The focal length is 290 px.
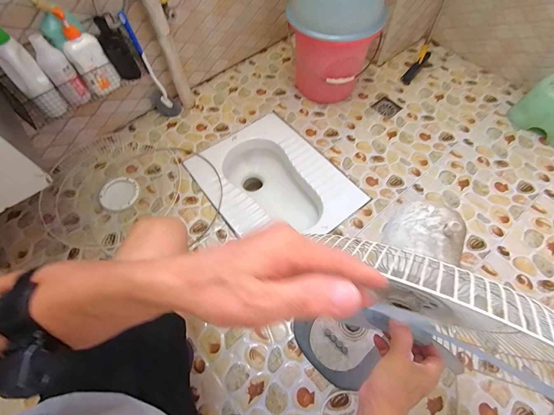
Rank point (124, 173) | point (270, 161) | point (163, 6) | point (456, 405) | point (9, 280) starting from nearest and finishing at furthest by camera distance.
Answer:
1. point (9, 280)
2. point (456, 405)
3. point (163, 6)
4. point (124, 173)
5. point (270, 161)

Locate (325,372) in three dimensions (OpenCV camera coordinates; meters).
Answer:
(0.115, 0.395, 0.687)

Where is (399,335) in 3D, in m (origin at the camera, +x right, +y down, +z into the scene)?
(0.148, 0.155, 0.348)

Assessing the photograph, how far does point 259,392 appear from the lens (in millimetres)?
688

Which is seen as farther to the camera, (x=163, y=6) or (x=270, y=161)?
(x=270, y=161)

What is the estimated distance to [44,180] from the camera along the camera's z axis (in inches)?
23.55

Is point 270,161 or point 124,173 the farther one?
point 270,161

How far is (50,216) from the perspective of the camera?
0.932m

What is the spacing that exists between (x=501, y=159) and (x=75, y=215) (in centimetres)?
145.6

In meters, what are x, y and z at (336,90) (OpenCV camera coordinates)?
(0.225, -0.441, 1.087)

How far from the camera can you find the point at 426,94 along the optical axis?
1.178 metres

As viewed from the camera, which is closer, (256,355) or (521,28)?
(256,355)

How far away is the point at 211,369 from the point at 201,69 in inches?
42.62

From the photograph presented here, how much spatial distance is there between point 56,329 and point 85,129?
3.264ft

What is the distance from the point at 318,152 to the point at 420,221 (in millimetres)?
673

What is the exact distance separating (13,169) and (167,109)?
654 millimetres

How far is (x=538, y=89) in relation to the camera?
3.394 ft

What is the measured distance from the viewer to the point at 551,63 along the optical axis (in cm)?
107.2

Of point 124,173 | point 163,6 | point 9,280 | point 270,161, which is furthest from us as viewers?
point 270,161

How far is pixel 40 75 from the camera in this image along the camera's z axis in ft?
2.450

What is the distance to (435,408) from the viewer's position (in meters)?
0.667

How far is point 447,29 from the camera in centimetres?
123.9

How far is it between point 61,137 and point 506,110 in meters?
1.646
